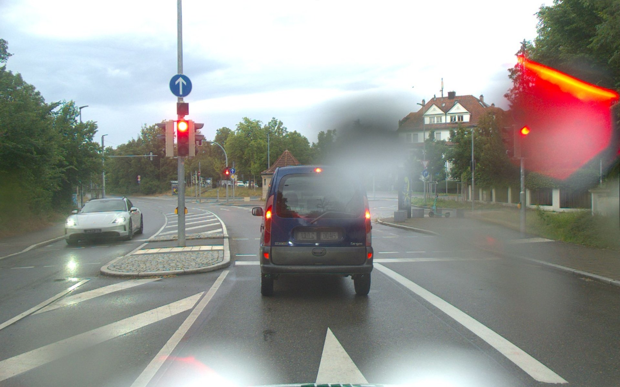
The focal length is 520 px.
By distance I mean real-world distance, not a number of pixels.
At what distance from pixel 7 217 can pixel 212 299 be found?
18.3 m

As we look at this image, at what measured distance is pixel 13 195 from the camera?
22424 millimetres

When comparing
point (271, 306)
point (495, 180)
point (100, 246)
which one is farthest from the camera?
point (495, 180)

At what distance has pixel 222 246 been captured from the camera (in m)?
13.7

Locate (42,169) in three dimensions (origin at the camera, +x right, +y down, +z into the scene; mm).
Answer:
(-13737, -982, 26238)

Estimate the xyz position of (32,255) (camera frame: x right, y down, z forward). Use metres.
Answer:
(-7.79, 1.70, 14.38)

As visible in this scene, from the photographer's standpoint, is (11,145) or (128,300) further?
(11,145)

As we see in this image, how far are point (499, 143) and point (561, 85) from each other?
90.5 ft

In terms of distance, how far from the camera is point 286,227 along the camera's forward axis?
7.07 metres

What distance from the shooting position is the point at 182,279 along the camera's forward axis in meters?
9.08

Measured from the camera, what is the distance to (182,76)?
540 inches

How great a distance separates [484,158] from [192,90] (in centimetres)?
3580

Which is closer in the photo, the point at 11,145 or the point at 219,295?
the point at 219,295

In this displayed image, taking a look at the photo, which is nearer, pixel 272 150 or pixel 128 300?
pixel 128 300

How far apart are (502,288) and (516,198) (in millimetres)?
36379

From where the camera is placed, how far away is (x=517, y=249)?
12.3 m

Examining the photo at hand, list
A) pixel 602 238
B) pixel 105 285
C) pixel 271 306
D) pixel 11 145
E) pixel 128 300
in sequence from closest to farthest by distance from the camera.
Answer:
pixel 271 306
pixel 128 300
pixel 105 285
pixel 602 238
pixel 11 145

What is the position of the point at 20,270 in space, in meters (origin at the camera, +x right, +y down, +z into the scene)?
(-6.25, 1.62, 11.04)

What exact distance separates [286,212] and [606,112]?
36.7 feet

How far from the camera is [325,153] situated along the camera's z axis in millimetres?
78867

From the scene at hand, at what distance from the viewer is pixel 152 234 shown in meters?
19.5

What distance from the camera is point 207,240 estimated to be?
15205 millimetres

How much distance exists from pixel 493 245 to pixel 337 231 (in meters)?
7.91
